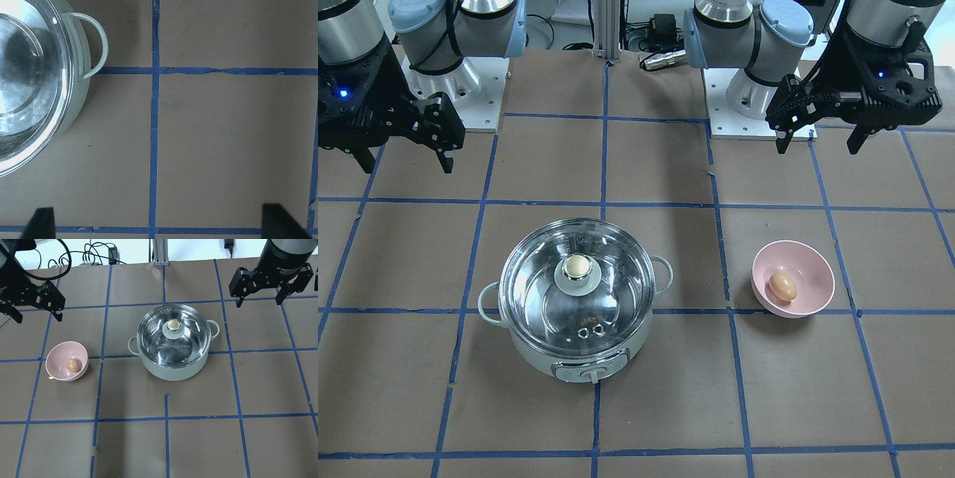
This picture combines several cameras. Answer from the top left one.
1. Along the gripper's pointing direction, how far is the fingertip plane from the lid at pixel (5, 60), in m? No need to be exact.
0.27m
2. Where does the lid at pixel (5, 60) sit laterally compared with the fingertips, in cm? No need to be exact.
Left: 17cm
